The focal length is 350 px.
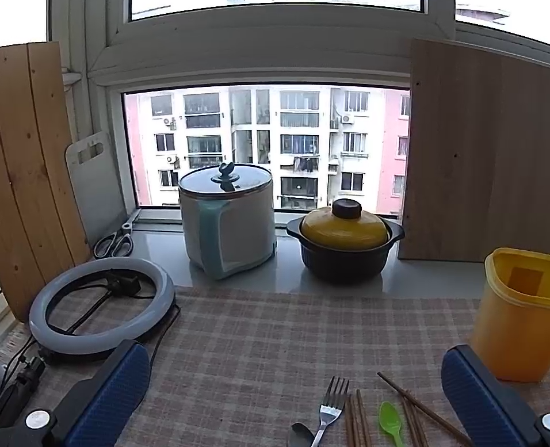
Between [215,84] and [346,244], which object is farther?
[215,84]

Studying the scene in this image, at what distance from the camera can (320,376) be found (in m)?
0.403

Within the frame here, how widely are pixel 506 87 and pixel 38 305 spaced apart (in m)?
0.893

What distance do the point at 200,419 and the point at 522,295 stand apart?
37.7 cm

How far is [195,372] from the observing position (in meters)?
0.411

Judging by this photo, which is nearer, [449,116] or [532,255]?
[532,255]

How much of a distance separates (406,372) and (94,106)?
2.521 feet

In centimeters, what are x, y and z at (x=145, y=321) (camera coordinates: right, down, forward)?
(-17.9, 13.2, 45.1)

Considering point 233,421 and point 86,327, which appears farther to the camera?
point 86,327

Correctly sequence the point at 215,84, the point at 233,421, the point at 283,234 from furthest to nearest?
the point at 283,234
the point at 215,84
the point at 233,421

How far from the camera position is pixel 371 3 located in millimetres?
553

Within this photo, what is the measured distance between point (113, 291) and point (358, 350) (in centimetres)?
40.2

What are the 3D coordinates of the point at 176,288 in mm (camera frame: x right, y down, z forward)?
(-166, 108, 575)

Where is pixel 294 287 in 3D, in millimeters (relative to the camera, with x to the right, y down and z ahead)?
(33, 105, 579)

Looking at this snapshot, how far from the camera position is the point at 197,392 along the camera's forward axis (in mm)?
382

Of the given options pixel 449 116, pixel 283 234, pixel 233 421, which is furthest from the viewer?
pixel 283 234

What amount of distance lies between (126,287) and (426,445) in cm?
49.5

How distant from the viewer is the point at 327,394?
37.1 centimetres

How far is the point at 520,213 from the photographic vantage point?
582mm

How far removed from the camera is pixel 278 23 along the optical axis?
0.575 m

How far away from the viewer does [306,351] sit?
44.3 centimetres

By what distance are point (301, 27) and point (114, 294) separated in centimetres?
56.5

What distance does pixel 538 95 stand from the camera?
0.505 metres
